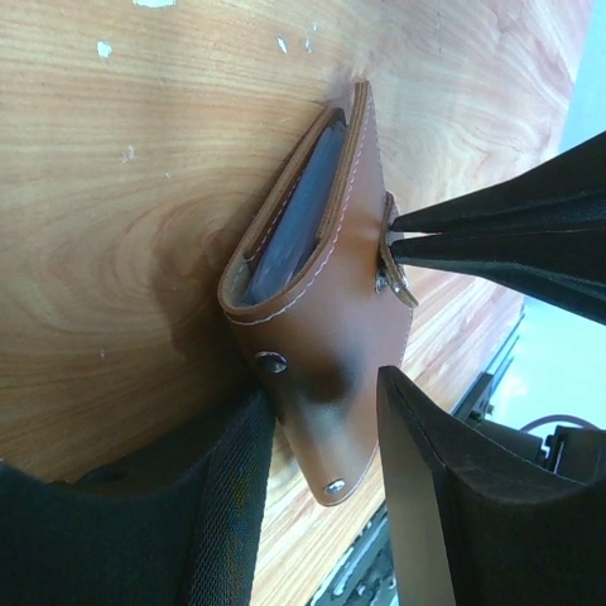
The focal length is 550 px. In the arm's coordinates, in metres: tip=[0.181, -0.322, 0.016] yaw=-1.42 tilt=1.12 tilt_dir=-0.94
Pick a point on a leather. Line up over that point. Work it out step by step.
Leather: pixel (333, 322)
Spot straight below the gripper: (320, 376)
Gap right in the image ≈ -0.014 m, after correcting for the viewing angle (in raw pixels, the point is right of the landing spot)
Gap up in the image ≈ 0.025 m
Image right, in the arm's axes = (cos(yaw), sin(yaw)) = (cos(-1.42), sin(-1.42)) = (0.150, -0.989)
Image up, in the arm's axes = (-sin(yaw), cos(yaw)) = (0.989, 0.150)
Move = gap right · image right + gap up · image up = -0.014 · (0.150, -0.989) + 0.025 · (0.989, 0.150) = (0.023, 0.018) m
New position = tip + move = (0.181, -0.322) + (0.023, 0.018) = (0.204, -0.304) m
Length of the move = √(0.023² + 0.018²) = 0.029 m
Lined up already (within 0.02 m)? 0.029 ≥ 0.02, so no
